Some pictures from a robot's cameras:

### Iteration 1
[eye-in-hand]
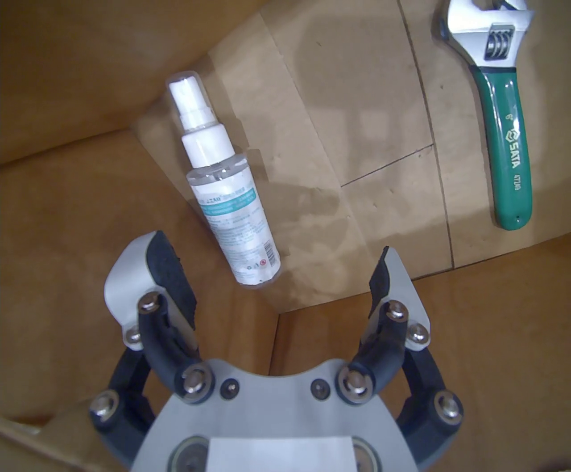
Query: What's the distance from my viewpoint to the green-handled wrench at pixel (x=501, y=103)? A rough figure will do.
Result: Its depth is about 103 millimetres.

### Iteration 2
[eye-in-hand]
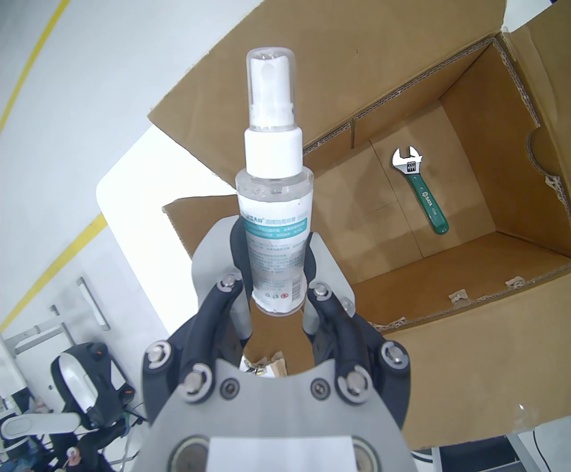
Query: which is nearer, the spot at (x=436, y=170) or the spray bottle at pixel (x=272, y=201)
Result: Pretty sure it's the spray bottle at pixel (x=272, y=201).
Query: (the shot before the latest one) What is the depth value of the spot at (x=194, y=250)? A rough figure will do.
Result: 168 millimetres or so.
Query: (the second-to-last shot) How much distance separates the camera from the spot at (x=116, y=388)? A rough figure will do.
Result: That's 66 millimetres.
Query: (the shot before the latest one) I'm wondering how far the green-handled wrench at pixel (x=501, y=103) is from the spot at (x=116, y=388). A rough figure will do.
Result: Looks like 217 millimetres.
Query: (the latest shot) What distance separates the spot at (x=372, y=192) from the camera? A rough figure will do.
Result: 365 millimetres.
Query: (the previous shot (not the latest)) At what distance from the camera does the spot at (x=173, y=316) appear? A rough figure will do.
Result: Estimated at 82 millimetres.
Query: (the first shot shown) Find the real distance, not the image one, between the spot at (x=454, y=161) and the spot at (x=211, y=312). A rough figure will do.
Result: Estimated: 198 millimetres.
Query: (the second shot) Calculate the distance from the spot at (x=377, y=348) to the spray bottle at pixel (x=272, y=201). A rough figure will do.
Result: Around 72 millimetres, point to point.
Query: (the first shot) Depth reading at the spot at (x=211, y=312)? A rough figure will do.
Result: Close to 160 millimetres.
